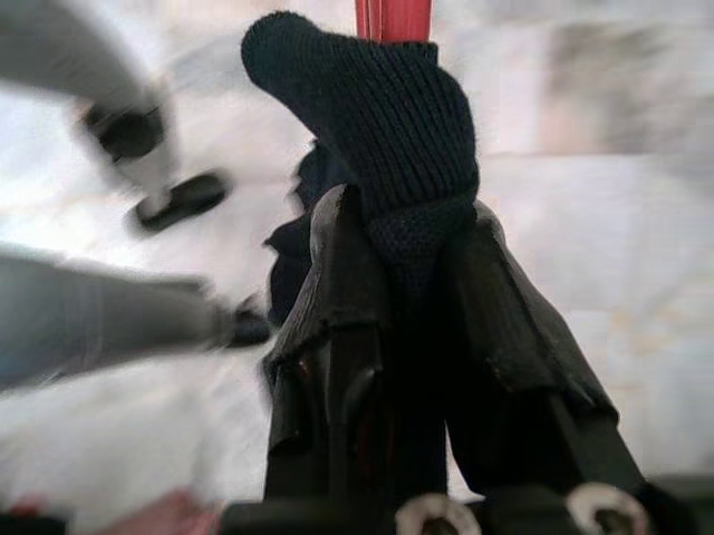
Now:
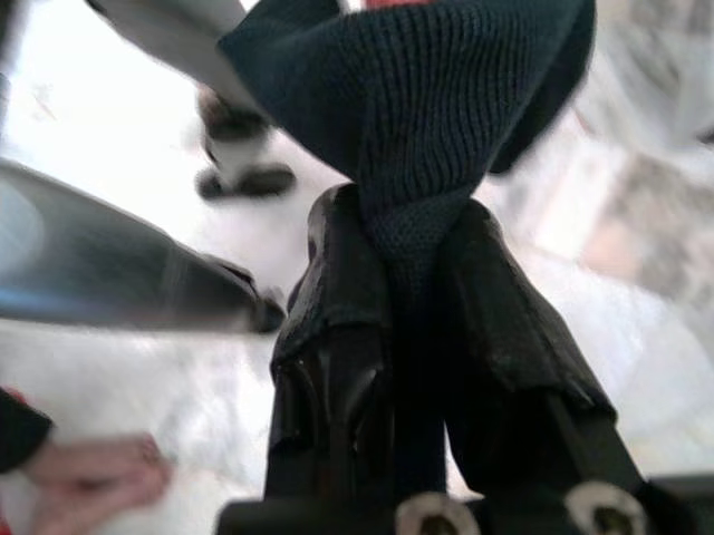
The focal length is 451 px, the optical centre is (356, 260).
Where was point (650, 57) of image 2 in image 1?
out of view
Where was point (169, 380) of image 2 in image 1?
[181, 427]
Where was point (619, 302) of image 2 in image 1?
[596, 175]
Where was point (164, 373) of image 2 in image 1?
[173, 422]
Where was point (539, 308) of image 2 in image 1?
on the gripper
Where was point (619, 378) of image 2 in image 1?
[625, 248]
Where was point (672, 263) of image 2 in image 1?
[634, 117]
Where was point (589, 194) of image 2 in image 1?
[526, 81]
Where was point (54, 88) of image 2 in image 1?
out of view
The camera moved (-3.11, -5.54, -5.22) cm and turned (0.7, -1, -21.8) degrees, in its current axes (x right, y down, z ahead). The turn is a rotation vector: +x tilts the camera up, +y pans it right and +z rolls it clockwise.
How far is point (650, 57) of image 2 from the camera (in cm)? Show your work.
In image 1: out of view, so can't triangulate
Estimated depth ≈ 106.1 cm
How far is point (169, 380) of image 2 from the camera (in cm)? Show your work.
In image 1: (181, 427)
Lens distortion: small
Without the rotation = (181, 427) rotated by (-0.7, 1, 21.8) degrees = (139, 357)
Parallax in x = 139 - 169 = -30 px
Pixels from centre = 139 - 356 = -217 px
Depth = (focal length · move right - pixels from centre · move ahead) / parallax = (451 · (-3.11) - (-217) · (-5.22)) / (-30) = (-1402.61 - 1132.74) / (-30) = -2535.35 / (-30) = 84.5 cm
